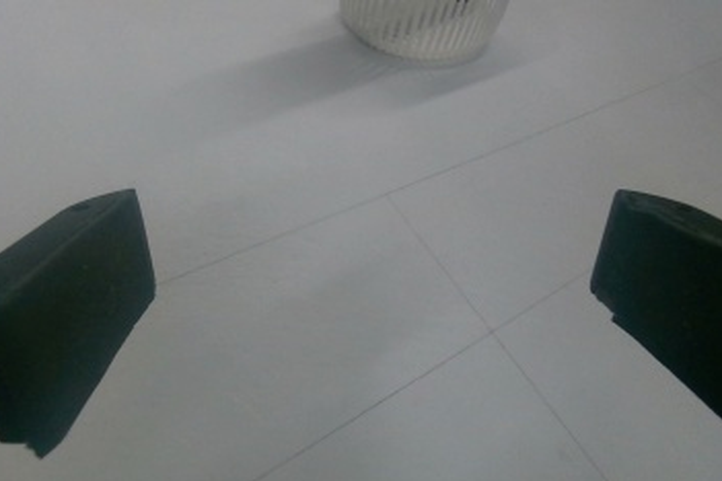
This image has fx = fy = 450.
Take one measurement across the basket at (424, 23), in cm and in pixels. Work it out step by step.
Real span ≈ 10.1 cm
Opposite edges: (352, 32), (492, 32)
Span in the image = 492 − 352 = 140 px
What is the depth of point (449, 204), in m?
0.256
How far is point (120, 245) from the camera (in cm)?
7.6
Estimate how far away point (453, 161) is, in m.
0.275
